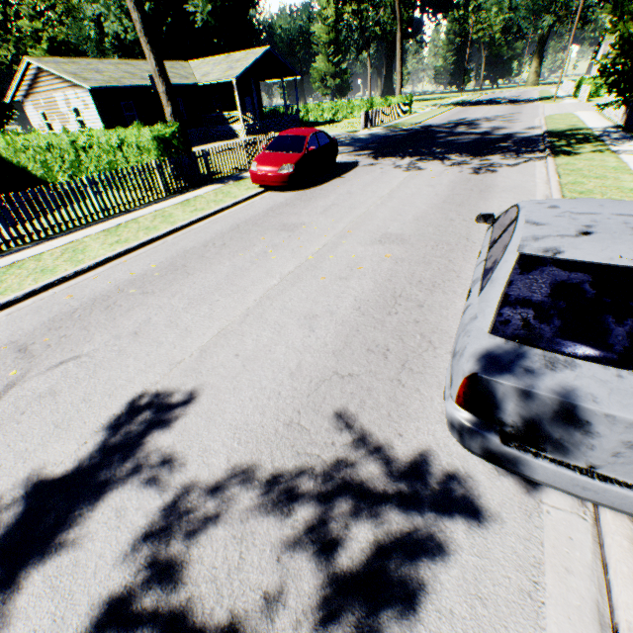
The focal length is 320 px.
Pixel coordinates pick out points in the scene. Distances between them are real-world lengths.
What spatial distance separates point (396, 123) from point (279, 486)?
32.5 metres

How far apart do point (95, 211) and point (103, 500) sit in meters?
10.2

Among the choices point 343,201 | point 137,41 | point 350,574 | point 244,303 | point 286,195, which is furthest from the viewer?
point 137,41

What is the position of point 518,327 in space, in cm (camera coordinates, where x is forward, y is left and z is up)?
(232, -148, -8)

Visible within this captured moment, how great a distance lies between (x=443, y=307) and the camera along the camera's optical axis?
15.5 ft

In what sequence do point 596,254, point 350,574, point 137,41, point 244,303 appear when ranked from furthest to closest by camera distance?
point 137,41
point 244,303
point 596,254
point 350,574

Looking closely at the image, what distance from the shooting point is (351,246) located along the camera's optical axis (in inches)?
268

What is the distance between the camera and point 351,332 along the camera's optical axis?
14.4 ft

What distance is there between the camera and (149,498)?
9.00ft

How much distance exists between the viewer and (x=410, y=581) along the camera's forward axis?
2.15 meters

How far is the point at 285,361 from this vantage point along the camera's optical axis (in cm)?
403

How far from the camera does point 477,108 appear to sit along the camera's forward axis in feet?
117

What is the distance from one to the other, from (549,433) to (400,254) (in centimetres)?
471

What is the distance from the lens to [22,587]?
2291 mm

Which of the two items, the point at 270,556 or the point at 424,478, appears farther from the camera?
the point at 424,478

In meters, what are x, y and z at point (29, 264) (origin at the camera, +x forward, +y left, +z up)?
(7.29, 6.61, 1.20)

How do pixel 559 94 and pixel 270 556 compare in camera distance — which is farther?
pixel 559 94

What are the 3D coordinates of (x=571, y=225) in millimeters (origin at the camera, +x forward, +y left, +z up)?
(2770, -2229, 801)

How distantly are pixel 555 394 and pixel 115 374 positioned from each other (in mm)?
4606

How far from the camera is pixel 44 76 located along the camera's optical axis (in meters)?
24.0

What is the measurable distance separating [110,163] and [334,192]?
31.9 feet

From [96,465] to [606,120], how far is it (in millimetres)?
28021
